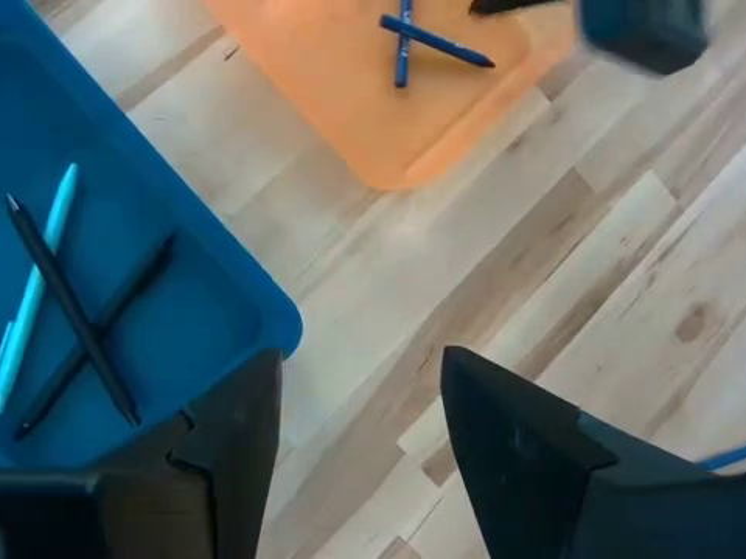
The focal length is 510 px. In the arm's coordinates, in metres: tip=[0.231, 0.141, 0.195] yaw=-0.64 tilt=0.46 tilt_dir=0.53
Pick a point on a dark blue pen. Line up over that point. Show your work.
Dark blue pen: at (392, 24)
Where the gripper would land: (278, 339)
Offset right in the picture: about 0.073 m
Offset up in the picture: about 0.208 m
Picture right, in the arm's axes = (cos(yaw), sin(yaw)) = (cos(-0.64), sin(-0.64)) = (0.802, -0.597)
Picture up, in the arm's axes = (-sin(yaw), cos(yaw)) = (0.597, 0.802)
Move = offset right * picture right + offset up * picture up = 0.073 * (0.802, -0.597) + 0.208 * (0.597, 0.802) = (0.183, 0.123) m
New position = tip + move = (0.231, 0.141) + (0.183, 0.123) = (0.414, 0.264) m
Length of the move = sqrt(0.183^2 + 0.123^2) = 0.220 m
Lined up to begin with (within 0.02 m)? 0.220 >= 0.02, so no
